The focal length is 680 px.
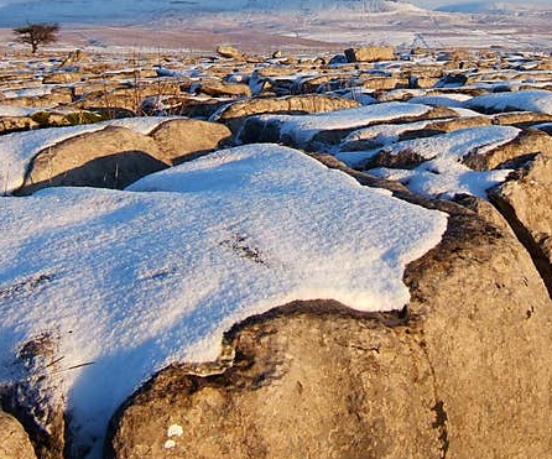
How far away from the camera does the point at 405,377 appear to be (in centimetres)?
681

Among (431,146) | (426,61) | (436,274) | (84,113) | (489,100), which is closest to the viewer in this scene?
(436,274)

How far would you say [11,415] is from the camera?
20.6ft

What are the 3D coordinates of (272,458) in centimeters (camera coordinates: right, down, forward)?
(-1, 192, 598)

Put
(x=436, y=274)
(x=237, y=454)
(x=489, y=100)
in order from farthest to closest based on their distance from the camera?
(x=489, y=100)
(x=436, y=274)
(x=237, y=454)

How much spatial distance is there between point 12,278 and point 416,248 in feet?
14.3

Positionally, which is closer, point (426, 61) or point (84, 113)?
point (84, 113)

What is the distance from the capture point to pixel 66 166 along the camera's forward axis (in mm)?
13373

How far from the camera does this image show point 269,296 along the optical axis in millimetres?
6897

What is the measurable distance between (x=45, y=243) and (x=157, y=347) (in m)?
2.77

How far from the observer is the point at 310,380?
6353 mm

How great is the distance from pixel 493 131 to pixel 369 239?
618 cm

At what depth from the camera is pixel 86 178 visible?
13.5m

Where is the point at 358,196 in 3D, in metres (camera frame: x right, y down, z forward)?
(1.13, -0.46, 9.23)

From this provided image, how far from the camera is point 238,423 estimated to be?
5.94 m

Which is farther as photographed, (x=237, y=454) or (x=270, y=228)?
(x=270, y=228)

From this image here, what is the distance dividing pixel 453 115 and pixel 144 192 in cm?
891

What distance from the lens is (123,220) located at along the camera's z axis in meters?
8.78

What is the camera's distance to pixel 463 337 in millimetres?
7444

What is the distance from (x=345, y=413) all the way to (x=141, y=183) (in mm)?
6330

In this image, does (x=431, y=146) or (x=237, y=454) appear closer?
(x=237, y=454)

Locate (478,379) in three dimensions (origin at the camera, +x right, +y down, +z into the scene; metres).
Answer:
(2.27, 1.67, 7.57)

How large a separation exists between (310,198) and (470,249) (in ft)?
7.41
